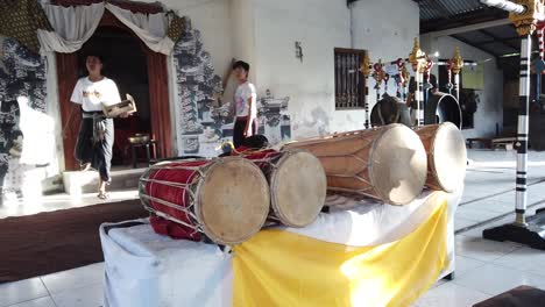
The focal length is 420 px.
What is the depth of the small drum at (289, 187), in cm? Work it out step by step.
Opposite edges: (240, 152), (316, 218)
Actual span ≈ 35.0 cm
Span in pixels = √((316 - 240)² + (218 - 152)²) = 101 px
Depth = focal length × actual span / span in pixels = 420 × 35.0 / 101 = 145.5 cm
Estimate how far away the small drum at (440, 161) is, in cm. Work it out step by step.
Opposite edges: (436, 124), (451, 192)
Actual span ≈ 33.0 cm
Span in pixels = √((451 - 436)² + (192 - 124)²) = 70 px
Depth = focal length × actual span / span in pixels = 420 × 33.0 / 70 = 198.0 cm
